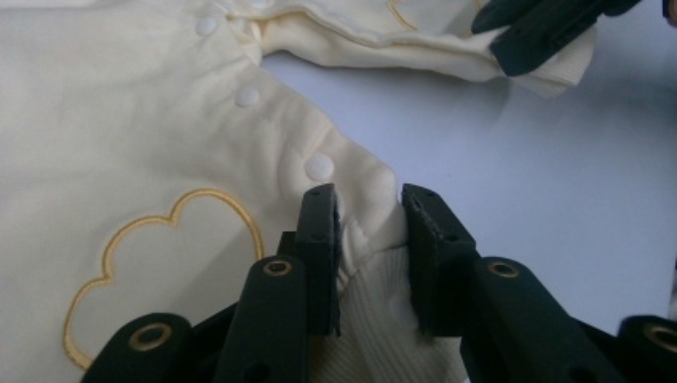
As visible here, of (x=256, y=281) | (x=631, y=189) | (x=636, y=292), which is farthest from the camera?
(x=631, y=189)

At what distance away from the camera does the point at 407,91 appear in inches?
7.80

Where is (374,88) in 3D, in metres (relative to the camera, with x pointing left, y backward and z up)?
(-0.020, -0.193, 0.058)

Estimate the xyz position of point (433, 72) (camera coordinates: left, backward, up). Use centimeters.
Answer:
(-5.7, -21.0, 7.2)

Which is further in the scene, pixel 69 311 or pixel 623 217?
pixel 623 217

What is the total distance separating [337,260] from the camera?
0.089 meters

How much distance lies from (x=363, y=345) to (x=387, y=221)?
0.032 m

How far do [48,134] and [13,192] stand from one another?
0.093 feet

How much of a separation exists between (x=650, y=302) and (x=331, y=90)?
201mm

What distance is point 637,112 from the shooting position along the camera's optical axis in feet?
0.793

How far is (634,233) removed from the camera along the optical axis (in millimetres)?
196

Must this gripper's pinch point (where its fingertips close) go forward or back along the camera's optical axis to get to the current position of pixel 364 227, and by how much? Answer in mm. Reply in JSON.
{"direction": "back", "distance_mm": 20}

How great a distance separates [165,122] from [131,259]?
56 millimetres

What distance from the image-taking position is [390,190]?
9.7 cm

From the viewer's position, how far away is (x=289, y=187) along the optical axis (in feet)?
0.342

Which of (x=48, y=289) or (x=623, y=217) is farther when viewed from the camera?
(x=623, y=217)

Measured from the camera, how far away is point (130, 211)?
0.121 m

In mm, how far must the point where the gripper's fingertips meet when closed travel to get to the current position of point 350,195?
18

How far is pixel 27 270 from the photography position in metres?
0.101

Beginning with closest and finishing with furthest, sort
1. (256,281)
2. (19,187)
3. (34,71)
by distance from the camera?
1. (256,281)
2. (19,187)
3. (34,71)

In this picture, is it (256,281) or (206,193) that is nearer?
(256,281)

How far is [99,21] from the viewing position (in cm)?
14.9

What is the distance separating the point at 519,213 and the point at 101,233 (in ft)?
0.614

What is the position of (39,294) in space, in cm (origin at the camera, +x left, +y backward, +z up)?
(8.7, -9.9, -3.0)

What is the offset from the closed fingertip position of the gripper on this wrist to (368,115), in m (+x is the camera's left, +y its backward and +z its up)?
(-0.006, -0.070, 0.048)

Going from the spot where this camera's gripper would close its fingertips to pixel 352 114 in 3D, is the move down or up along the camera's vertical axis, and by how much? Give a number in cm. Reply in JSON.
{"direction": "up", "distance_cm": 4.8}
